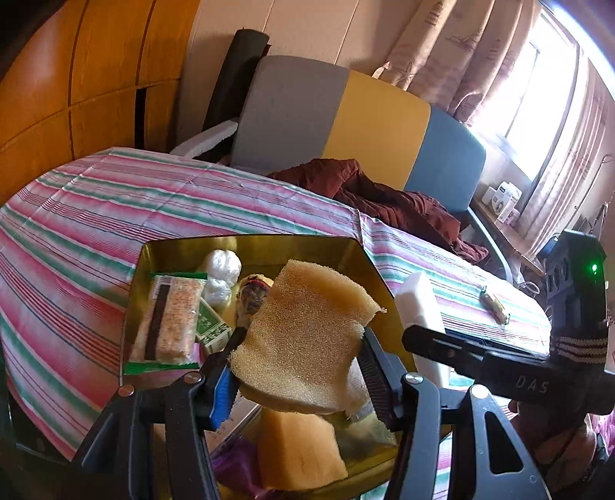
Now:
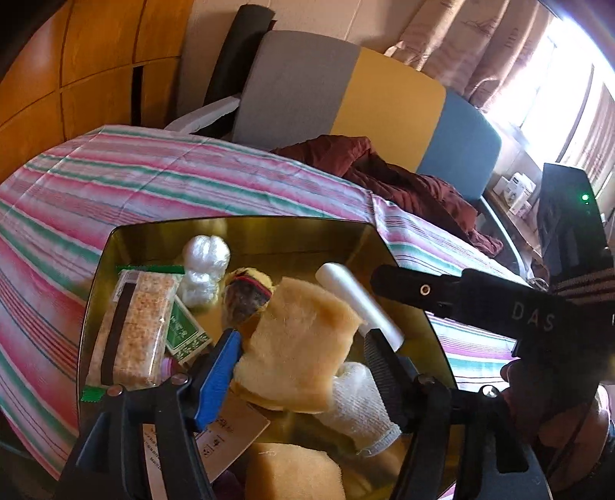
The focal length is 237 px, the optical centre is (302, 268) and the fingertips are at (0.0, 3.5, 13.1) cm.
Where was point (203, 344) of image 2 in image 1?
[224, 331]
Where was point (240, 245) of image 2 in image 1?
[249, 257]
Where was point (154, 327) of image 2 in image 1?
[188, 316]
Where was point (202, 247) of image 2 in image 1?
[220, 259]
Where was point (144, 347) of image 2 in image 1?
[181, 330]
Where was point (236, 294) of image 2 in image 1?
[250, 292]
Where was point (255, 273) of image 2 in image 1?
[263, 278]
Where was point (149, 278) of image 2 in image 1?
[180, 281]
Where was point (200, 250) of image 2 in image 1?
[219, 261]
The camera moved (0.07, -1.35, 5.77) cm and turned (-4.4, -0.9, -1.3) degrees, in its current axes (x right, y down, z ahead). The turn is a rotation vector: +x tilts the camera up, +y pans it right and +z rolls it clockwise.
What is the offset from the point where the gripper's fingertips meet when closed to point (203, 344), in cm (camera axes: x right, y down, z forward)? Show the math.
Match in image 1: (224, 331)
Lens distortion: too large to triangulate
Depth ~ 15.2 cm
Right of the camera ~ -7.0 cm
Down from the camera ~ 5.3 cm
From the fingertips = (right, down, depth) - fingertips = (-7.0, 5.3, 15.2) - (0.0, 3.5, 13.1) = (-7.0, 1.8, 2.1) cm
Would the fingertips close on that exact spot? no
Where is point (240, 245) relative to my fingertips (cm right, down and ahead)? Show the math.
Match in image 1: (249, 257)
Lens distortion: small
Without the rotation = (249, 257) rotated by (4.4, 0.9, 1.3) degrees = (253, 238)
Disparity in x = 253 - 240 = 13 px
Pixels from centre = 253 - 302 = -49 px
Depth = (focal length * move right - pixels from centre * move ahead) / disparity = (237 * 0.07 - (-49) * 5.77) / 13 = (16.59 - (-282.73)) / 13 = 299.32 / 13 = 23.0 cm
Right of the camera = (x - centre x) * depth / focal length = (240 - 302) * 23.0 / 237 = -6.0 cm
Down from the camera = (y - centre y) * depth / focal length = (245 - 268) * 23.0 / 237 = -2.2 cm
From the fingertips = (right, down, depth) - fingertips = (-6.0, -2.2, 23.0) - (0.0, 3.5, 13.1) = (-6.0, -5.7, 9.9) cm
Would the fingertips close on that exact spot? no
